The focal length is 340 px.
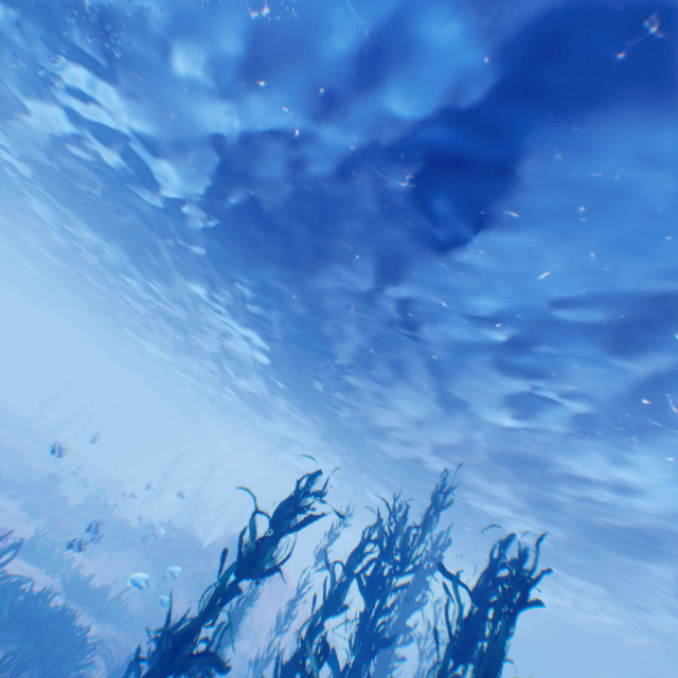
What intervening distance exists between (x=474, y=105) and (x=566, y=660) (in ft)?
118

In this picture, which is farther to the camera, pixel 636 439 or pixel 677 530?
pixel 677 530

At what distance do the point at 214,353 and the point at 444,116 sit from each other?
2044 cm

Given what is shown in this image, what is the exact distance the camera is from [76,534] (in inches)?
744

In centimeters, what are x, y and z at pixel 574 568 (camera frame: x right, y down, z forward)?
(1216, 1183, 1748)

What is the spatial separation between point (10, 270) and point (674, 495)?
6193 cm

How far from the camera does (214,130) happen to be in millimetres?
8727

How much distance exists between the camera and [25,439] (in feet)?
101

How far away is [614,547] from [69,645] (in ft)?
62.2

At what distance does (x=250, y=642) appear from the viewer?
16.9m

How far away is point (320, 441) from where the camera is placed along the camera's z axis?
989 inches

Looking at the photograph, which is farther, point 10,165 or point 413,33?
point 10,165

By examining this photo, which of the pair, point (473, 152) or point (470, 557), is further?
point (470, 557)

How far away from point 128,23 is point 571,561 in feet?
86.8

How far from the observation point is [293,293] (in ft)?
40.7

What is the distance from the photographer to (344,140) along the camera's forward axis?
23.2 ft

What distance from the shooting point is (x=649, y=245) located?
564 cm

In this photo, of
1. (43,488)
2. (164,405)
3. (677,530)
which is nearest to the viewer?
(677,530)

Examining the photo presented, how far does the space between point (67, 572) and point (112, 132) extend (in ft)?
62.9

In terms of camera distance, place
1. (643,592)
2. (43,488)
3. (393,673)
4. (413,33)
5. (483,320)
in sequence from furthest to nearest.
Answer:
1. (393,673)
2. (43,488)
3. (643,592)
4. (483,320)
5. (413,33)

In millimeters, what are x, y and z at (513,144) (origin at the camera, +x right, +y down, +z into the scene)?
(2884, -3217, 5609)

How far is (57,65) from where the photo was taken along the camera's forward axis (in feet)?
32.9

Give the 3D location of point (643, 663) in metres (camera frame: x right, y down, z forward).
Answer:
(19.20, 20.47, 21.38)
